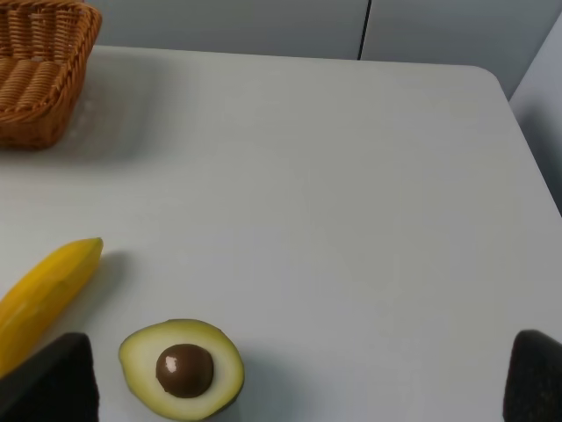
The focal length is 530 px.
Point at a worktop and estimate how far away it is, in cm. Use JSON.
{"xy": [351, 221], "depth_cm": 49.3}
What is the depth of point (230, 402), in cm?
33.7
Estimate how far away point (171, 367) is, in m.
0.34
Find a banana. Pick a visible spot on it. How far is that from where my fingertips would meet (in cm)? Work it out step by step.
Where the fingertips would meet: pixel (294, 345), depth ≈ 12.0 cm
Banana: pixel (44, 294), depth ≈ 38.2 cm
Ahead = object depth - fingertip depth = 38.2 - 12.0 = 26.2 cm
Right of the fingertips ≈ -17.1 cm
Down from the fingertips ≈ 2.9 cm
Total distance = sqrt(ahead^2 + right^2 + down^2) = sqrt(26.2^2 + (-17.1)^2 + 2.9^2) = 31.4 cm
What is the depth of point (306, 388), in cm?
38.6
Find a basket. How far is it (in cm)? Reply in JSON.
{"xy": [71, 79], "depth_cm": 50.3}
